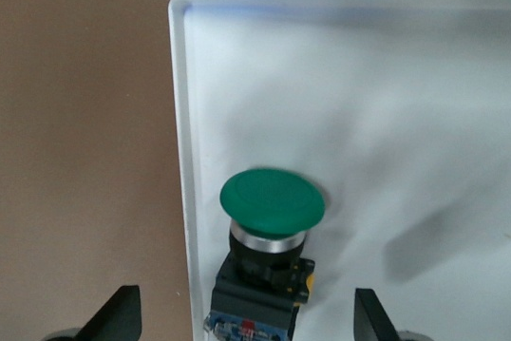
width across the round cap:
2.1in.
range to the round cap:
7.6in.
